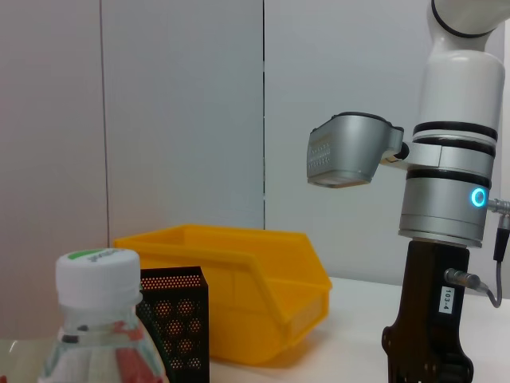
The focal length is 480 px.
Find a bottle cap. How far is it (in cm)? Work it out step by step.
Position in the image: (100, 278)
Opposite edges: (57, 282), (139, 276)
Size in the image = sqrt((139 - 57)**2 + (282 - 276)**2) = 82 px
Real size ~ 3.1 cm
Depth = focal length * real size / size in the image = 480 * 3.1 / 82 = 18.1 cm
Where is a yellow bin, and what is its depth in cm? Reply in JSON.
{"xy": [280, 309], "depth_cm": 46.8}
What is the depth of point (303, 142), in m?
0.888
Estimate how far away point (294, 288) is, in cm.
59.2
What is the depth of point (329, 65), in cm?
85.4
